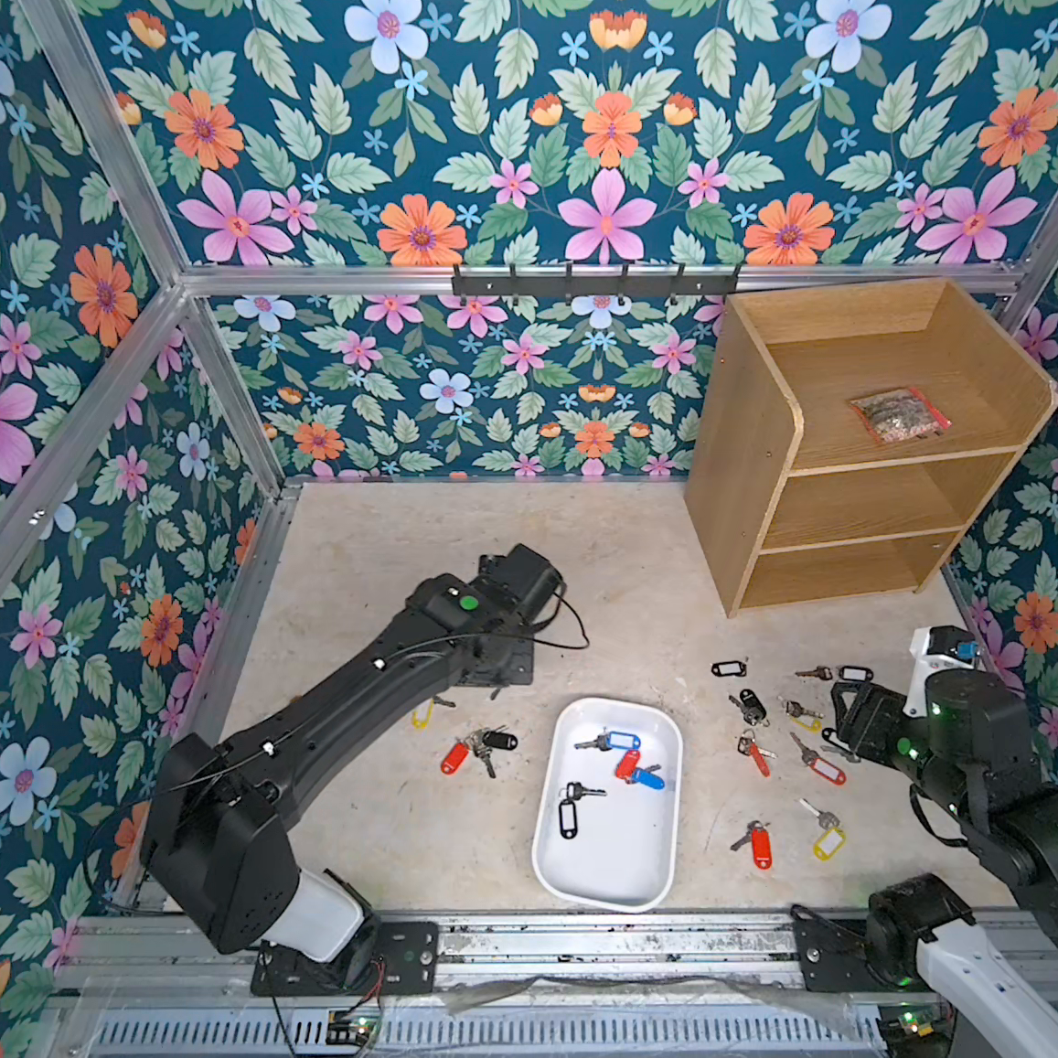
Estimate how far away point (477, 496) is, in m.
1.214
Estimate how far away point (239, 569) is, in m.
1.165
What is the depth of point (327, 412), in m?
1.156
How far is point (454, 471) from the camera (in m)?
1.263
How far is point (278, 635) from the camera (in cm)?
102.0
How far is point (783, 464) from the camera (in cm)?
78.3
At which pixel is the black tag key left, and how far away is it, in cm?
(483, 742), 90.9 cm
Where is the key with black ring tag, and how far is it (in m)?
(753, 711), 0.938 m
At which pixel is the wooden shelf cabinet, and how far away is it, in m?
(786, 486), 0.814 m
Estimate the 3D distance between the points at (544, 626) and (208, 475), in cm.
69.1
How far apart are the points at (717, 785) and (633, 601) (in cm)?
30.4
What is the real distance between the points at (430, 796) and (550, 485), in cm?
58.2
